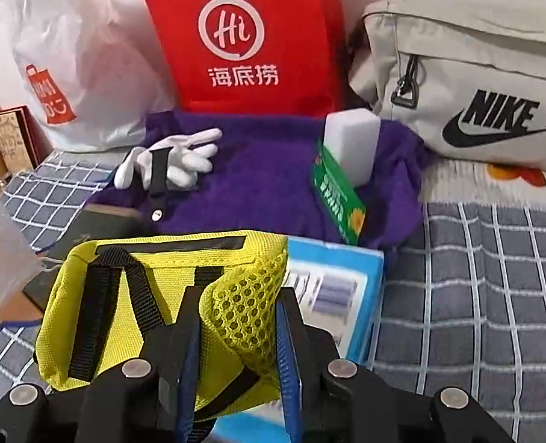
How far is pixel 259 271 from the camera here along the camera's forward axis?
0.377ft

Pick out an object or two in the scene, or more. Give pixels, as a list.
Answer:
- yellow mesh-sided fabric bag (160, 288)

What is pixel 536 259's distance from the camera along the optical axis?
29.4 centimetres

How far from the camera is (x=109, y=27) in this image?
0.440m

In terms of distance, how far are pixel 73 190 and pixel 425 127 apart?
476 mm

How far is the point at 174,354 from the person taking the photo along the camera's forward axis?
8.2 centimetres

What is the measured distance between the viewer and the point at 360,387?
74 mm

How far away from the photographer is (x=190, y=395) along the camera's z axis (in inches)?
3.13

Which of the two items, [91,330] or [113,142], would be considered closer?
[91,330]

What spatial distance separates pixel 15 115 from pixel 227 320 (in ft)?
3.114

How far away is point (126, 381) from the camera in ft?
0.232

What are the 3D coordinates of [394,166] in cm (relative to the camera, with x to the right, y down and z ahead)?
(12.9, -5.7, 37.4)

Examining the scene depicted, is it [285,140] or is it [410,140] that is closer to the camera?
[410,140]

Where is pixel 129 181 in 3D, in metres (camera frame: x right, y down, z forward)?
(-0.166, -0.045, 0.406)

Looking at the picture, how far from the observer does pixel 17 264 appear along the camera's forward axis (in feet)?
0.659

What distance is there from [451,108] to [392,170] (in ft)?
0.337

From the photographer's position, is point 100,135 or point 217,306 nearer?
point 217,306

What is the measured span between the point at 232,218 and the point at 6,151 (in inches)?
33.31
